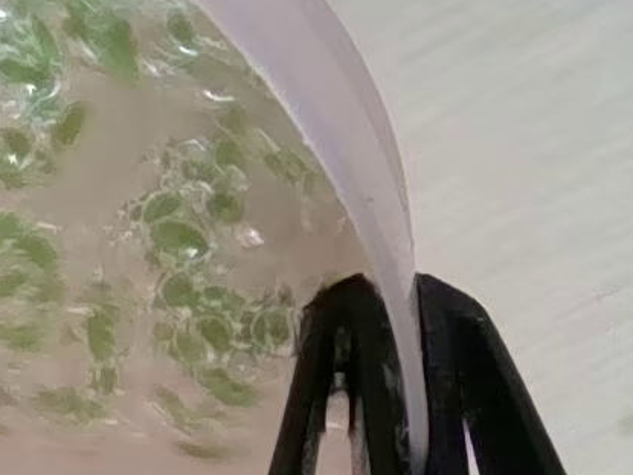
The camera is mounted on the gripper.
Between point (x=197, y=443) and point (x=508, y=194), the more distant from the lens is point (x=508, y=194).
The distance separating point (x=435, y=11) and point (x=197, y=443) is roughly 5.7 inches.
Comparing point (x=435, y=11) and point (x=134, y=454), the smaller distance from the camera belongs to point (x=134, y=454).
Measured point to point, point (x=134, y=454) and point (x=552, y=25) are 6.3 inches apart.
